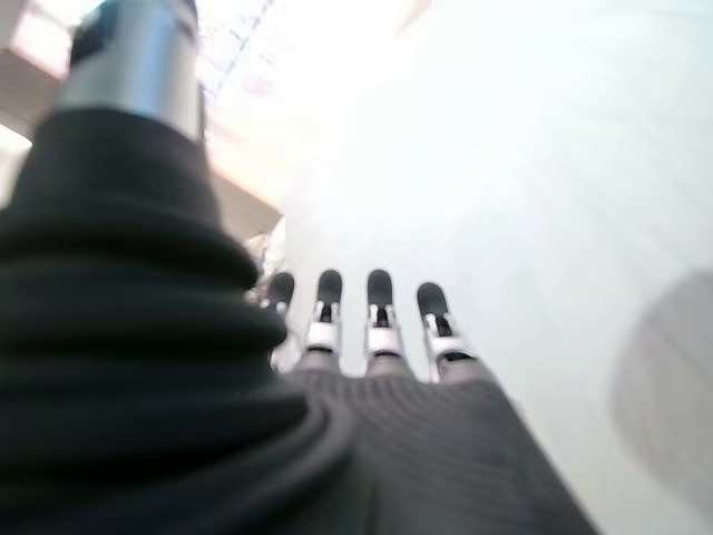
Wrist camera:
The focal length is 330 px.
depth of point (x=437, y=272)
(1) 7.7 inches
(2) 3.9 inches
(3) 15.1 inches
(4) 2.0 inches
(3) 15.1 inches
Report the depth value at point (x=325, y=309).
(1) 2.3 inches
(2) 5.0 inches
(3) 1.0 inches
(2) 5.0 inches
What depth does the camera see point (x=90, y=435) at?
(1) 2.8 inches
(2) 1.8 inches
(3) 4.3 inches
(2) 1.8 inches
